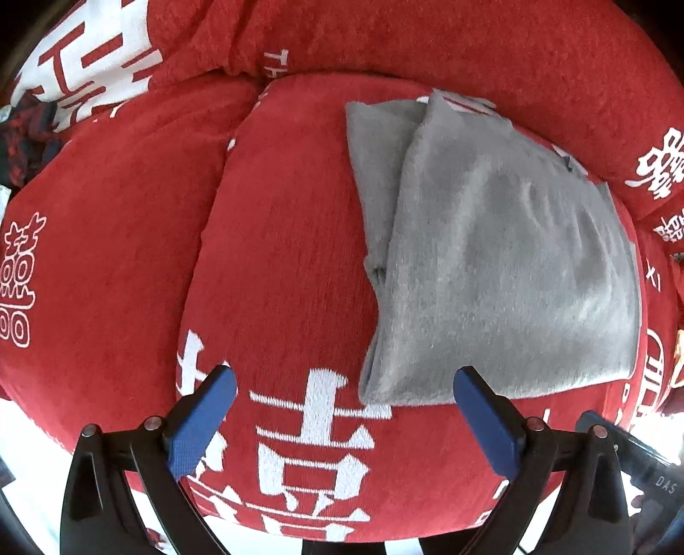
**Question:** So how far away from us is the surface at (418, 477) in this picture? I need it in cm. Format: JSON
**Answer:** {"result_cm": 16.5}

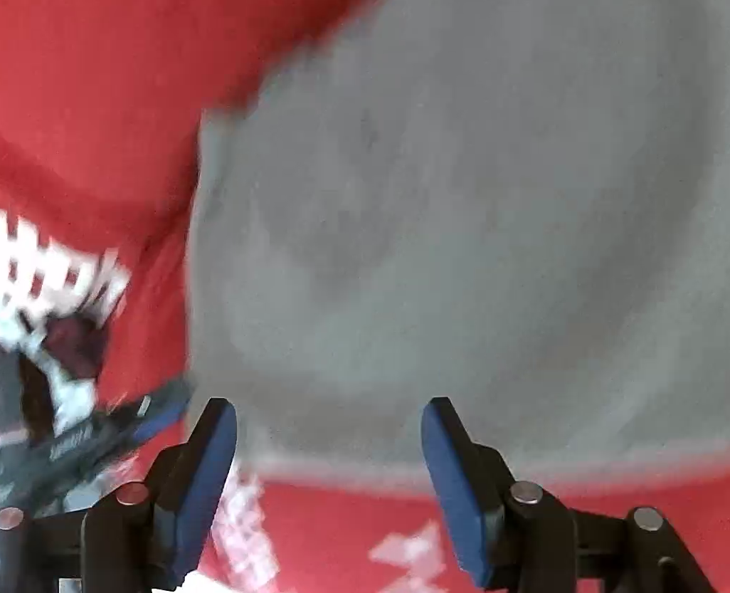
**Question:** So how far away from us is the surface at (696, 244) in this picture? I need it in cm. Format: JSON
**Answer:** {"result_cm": 11.2}

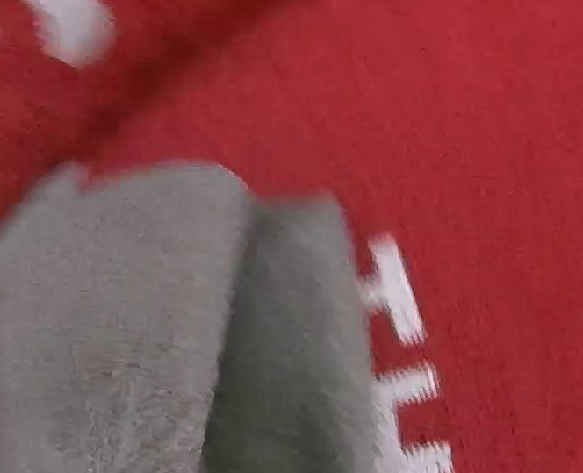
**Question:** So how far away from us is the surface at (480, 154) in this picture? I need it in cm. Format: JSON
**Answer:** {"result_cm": 17.3}

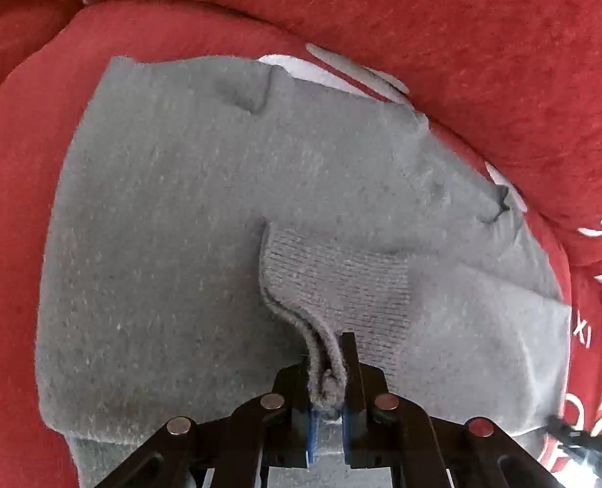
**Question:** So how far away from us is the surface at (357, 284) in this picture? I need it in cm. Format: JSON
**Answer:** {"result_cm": 14.8}

